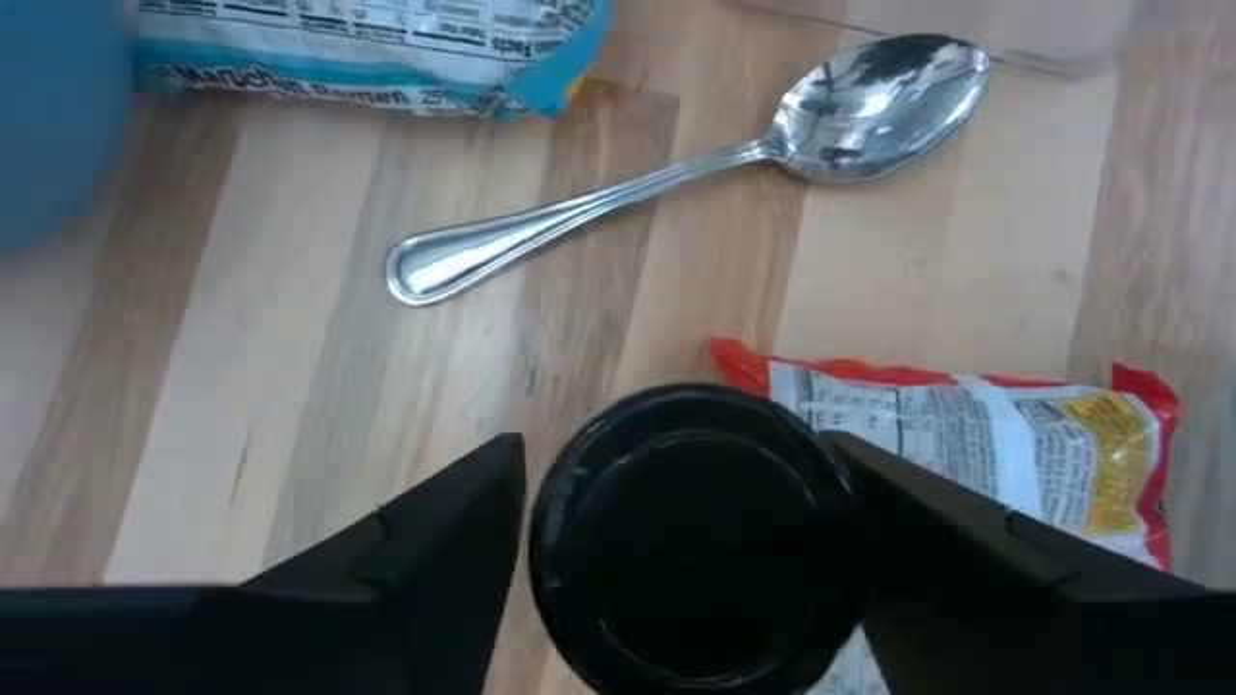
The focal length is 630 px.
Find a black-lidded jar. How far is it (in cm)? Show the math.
Position in the image: (698, 560)
Edge pixels: (532, 539), (860, 539)
Size in pixels = 860 - 532 = 328 px
Real size ~ 4.5 cm
Distance from the camera = focal length * real size / size in pixels = 630 * 4.5 / 328 = 8.6 cm
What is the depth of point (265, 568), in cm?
18.5
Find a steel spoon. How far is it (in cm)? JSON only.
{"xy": [873, 109], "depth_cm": 18.0}
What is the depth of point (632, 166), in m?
0.195
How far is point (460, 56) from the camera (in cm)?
16.8
